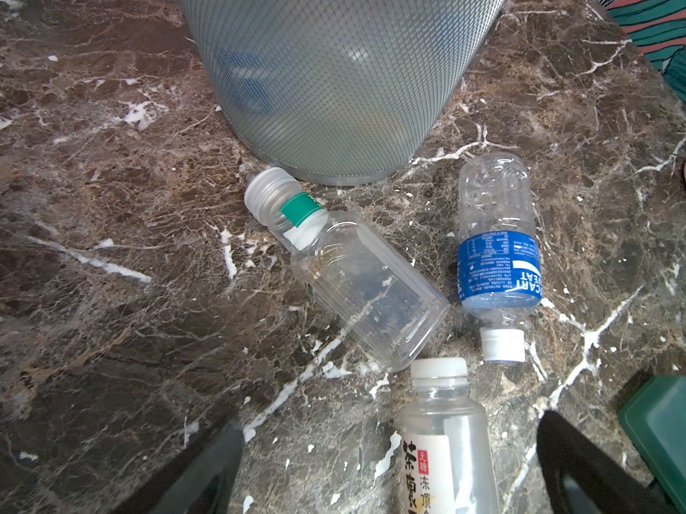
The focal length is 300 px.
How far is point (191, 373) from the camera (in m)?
0.206
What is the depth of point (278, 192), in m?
0.216
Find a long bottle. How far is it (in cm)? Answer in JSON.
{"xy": [364, 282], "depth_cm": 19.5}
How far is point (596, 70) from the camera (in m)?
0.448
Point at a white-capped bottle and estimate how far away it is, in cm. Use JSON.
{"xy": [498, 250], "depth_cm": 22.5}
